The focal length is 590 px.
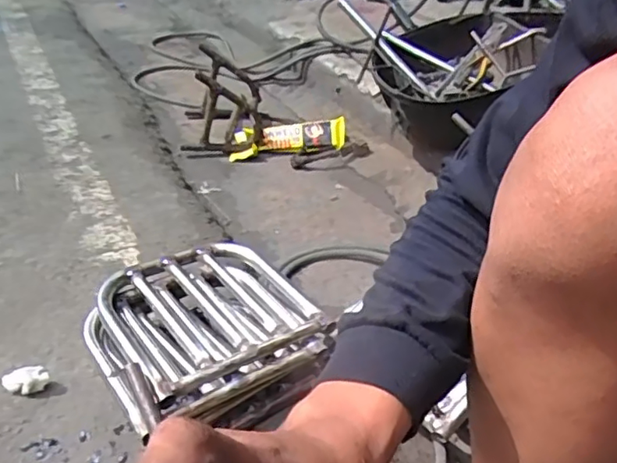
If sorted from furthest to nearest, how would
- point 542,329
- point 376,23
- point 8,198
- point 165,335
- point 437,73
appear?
point 376,23
point 437,73
point 8,198
point 165,335
point 542,329

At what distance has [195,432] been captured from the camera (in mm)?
177

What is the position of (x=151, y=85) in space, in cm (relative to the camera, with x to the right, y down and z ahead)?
(-48.8, -45.1, 193.4)

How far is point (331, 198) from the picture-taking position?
136.3cm

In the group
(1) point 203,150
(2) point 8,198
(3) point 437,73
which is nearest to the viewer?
(2) point 8,198

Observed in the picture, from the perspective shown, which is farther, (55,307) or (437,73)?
(437,73)

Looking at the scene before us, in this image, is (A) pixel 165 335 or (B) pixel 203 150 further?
(B) pixel 203 150

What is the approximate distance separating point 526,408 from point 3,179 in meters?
1.216

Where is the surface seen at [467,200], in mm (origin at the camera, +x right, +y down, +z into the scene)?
(102, -19, 375)

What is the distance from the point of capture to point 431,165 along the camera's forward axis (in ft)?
4.534

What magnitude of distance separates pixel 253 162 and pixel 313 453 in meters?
1.298

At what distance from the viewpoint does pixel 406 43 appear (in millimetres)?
1332

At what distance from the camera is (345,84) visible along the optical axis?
5.384 ft

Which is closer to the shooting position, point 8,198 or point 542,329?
point 542,329

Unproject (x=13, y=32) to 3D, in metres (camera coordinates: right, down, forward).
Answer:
(-1.068, -0.713, 2.292)

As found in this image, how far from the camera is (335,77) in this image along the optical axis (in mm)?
1667

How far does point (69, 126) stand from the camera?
1.537 metres

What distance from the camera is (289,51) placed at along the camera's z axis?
1886mm

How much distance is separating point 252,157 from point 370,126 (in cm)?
31.9

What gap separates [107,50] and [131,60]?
96mm

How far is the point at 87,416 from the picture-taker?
73.7 centimetres

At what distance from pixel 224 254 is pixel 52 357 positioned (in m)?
0.277

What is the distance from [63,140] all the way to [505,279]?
137.5 cm
